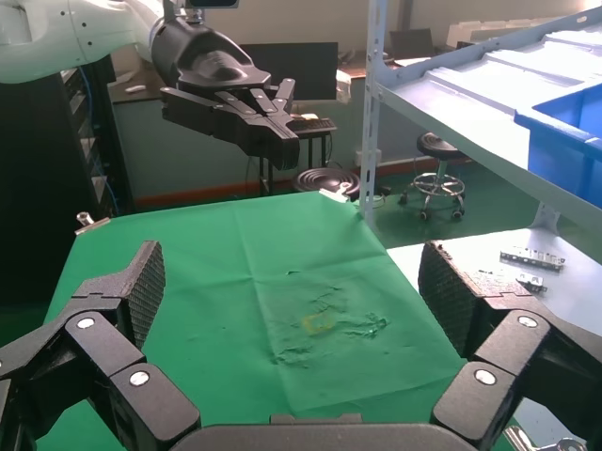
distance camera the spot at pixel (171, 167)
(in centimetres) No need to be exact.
Close to 270 centimetres.
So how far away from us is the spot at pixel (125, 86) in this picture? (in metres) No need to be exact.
Roughly 2.58 metres.
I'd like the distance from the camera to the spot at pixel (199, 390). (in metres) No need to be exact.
0.53 metres from the camera.
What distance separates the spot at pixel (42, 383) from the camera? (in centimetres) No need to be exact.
9 centimetres.
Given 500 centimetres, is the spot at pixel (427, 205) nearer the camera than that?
Yes
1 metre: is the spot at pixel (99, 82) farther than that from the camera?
Yes
